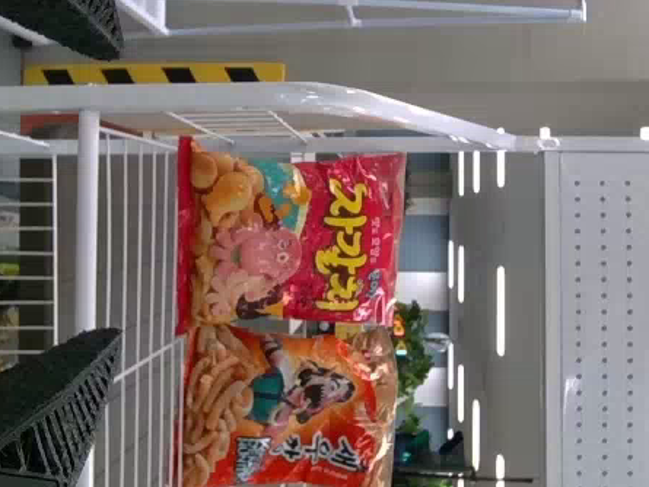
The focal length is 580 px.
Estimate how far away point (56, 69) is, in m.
1.677
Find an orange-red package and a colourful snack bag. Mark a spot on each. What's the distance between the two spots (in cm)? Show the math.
Orange-red package: at (283, 408), depth ≈ 51.4 cm
Colourful snack bag: at (283, 241), depth ≈ 50.8 cm
Difference across the image ≈ 15.2 cm
Depth difference = 51.4 − 50.8 = 0.6 cm
Distance = √(difference across the image² + depth difference²) = √(15.2² + 0.6²) = 15.2 cm
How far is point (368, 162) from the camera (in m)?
0.559
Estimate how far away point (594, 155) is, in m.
0.574
